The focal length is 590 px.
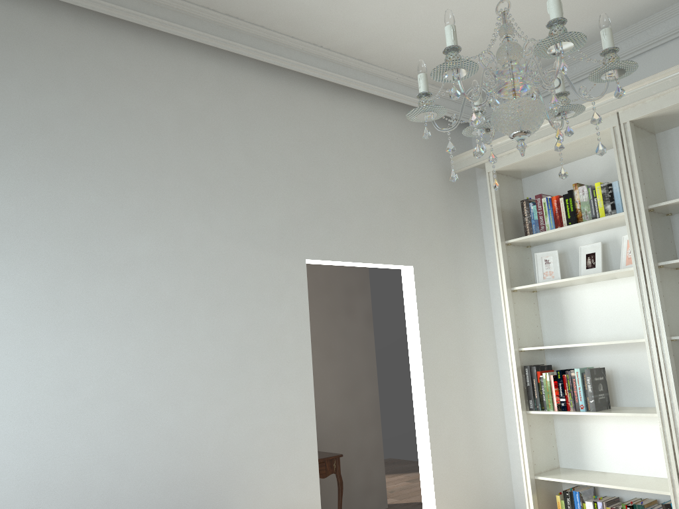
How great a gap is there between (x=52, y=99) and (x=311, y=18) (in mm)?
1486

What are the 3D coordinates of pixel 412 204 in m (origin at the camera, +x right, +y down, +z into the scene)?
(0.52, -0.36, 4.18)

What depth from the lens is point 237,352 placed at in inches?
123

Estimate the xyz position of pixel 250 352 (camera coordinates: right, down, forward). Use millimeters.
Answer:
(-481, 531, 3168)

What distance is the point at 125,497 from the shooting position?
2.65 m

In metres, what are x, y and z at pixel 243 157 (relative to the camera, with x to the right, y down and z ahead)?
(-0.55, -0.56, 3.38)

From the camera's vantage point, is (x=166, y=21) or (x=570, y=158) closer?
(x=166, y=21)

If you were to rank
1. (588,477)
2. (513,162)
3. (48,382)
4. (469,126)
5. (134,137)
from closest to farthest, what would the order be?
(469,126) < (48,382) < (134,137) < (588,477) < (513,162)

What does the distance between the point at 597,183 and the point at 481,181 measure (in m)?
1.09

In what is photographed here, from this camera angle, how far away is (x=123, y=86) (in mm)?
3010

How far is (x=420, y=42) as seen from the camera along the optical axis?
3.73 meters

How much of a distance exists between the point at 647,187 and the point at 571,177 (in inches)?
27.0

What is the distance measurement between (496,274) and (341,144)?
5.27ft

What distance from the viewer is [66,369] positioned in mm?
2597

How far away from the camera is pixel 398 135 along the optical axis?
4229 millimetres

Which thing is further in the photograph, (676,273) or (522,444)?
(522,444)

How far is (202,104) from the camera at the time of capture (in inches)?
129

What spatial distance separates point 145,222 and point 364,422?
3.40 m

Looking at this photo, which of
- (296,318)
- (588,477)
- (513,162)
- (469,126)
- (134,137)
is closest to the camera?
(469,126)

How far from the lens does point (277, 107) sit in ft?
11.8

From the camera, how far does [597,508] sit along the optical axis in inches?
140

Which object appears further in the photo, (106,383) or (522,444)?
(522,444)

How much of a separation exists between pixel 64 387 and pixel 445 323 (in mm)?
2515
